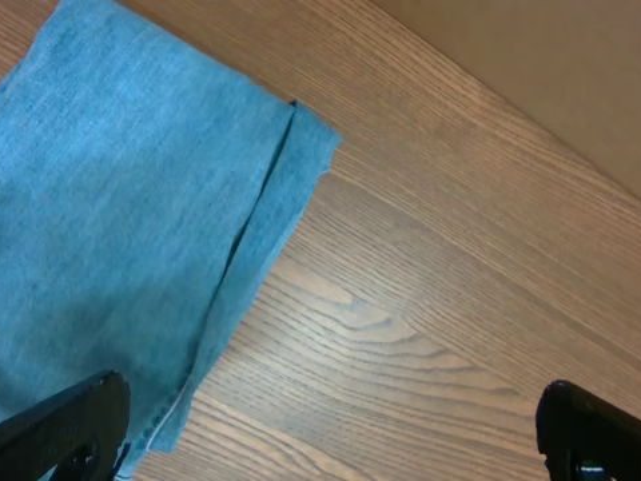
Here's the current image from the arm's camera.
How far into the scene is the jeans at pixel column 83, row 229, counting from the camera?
29.2cm
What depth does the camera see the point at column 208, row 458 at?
32.5cm
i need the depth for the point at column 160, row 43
31.9cm
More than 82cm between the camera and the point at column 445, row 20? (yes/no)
No
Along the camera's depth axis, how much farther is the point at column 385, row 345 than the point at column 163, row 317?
7.5cm
